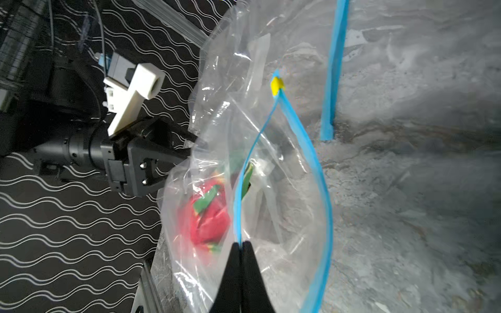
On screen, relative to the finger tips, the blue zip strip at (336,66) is higher.
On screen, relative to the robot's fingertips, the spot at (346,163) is higher.
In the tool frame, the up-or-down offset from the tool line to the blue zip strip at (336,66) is 3 inches up.
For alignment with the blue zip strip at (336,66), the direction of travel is right.
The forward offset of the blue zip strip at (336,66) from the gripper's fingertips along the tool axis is 7 inches.
